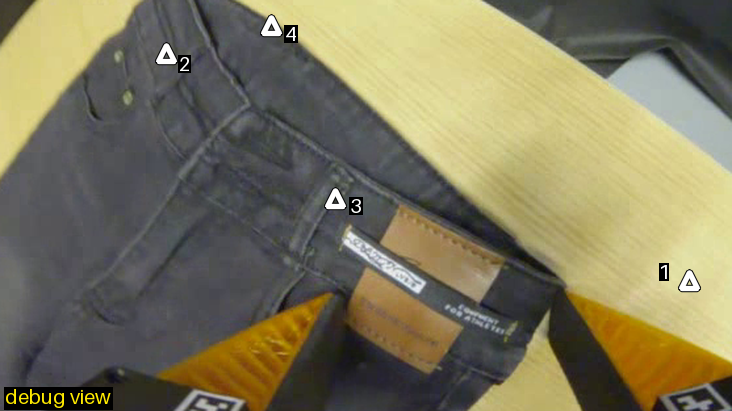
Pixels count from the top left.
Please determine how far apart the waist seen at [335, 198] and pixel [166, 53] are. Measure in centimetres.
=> 14.8 cm
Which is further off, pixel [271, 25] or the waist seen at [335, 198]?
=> pixel [271, 25]
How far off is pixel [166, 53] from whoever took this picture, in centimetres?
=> 21.0 cm
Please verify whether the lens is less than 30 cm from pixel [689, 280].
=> yes
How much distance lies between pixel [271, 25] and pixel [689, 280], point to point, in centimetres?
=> 24.4 cm
